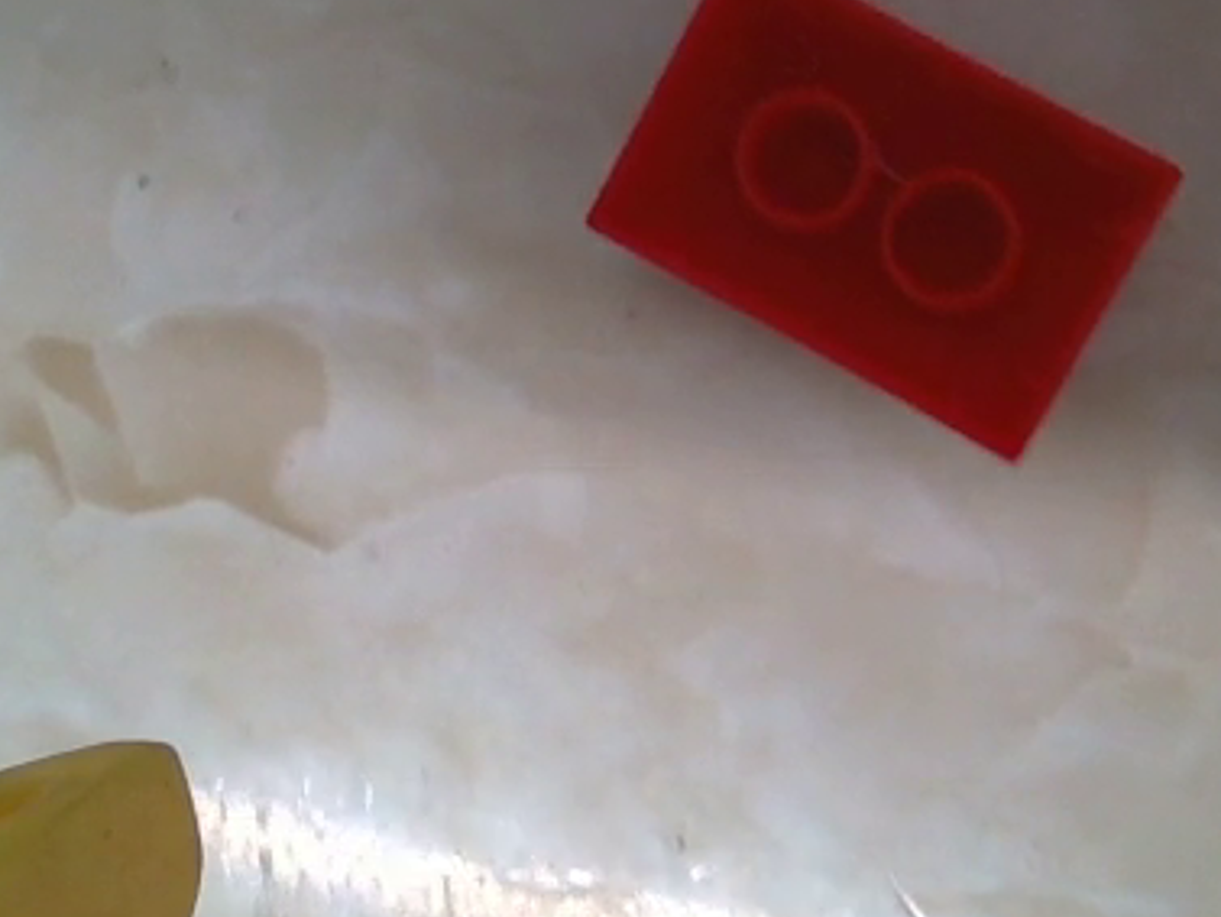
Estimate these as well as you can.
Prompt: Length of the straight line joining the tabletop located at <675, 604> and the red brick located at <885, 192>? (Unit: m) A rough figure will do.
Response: 0.06

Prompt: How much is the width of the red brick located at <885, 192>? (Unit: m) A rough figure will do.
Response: 0.03

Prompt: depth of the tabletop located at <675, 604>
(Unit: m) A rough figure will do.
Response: 0.15

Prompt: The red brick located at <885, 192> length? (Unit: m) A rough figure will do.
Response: 0.05

